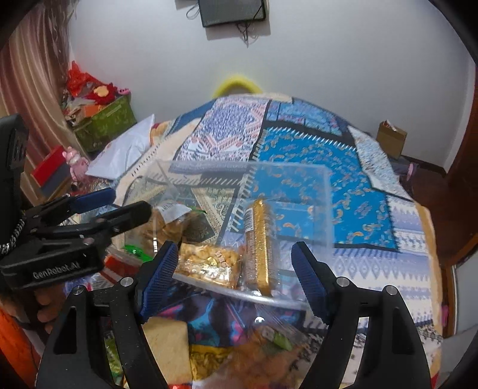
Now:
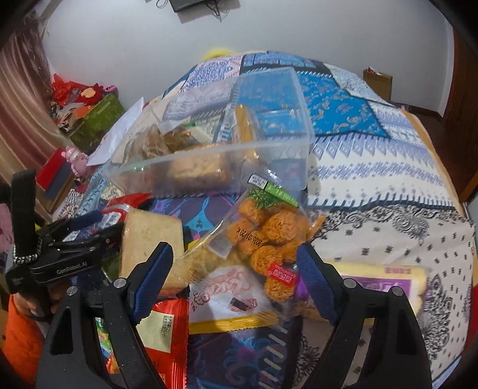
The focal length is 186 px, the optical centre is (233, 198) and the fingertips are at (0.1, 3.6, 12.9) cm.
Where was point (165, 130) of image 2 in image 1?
[170, 217]
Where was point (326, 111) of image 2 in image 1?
[345, 212]
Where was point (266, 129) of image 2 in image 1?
[280, 228]
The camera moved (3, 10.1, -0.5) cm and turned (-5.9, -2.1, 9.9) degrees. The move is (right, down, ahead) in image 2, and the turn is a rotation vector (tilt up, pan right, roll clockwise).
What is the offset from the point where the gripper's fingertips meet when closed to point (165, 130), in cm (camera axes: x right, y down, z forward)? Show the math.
Match in image 1: (170, 217)
Lens distortion: too large to triangulate
Depth ≈ 21.4 cm
Right of the camera ≈ -8.6 cm
Down from the camera ≈ -8.7 cm
From the fingertips = (right, down, depth) - fingertips = (-8.6, -8.7, 21.4) - (0.1, 3.6, 12.9) = (-8.7, -12.3, 8.5) cm
Between the fingers? no
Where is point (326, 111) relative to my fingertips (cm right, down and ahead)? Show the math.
Match in image 1: (345, 212)
Lens distortion: too large to triangulate
Depth ≈ 23.5 cm
Right of the camera ≈ 14.3 cm
Down from the camera ≈ -13.4 cm
From the fingertips = (right, down, depth) - fingertips = (14.3, -13.4, 23.5) - (0.1, 3.6, 12.9) = (14.2, -17.0, 10.6) cm
Between the fingers? no
